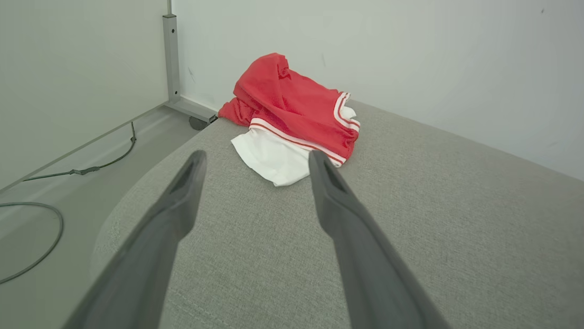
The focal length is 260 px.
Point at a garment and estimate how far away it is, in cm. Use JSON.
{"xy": [298, 107], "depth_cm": 39.7}
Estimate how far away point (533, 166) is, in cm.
39.7
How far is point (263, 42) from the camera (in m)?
0.75
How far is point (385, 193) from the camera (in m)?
0.30
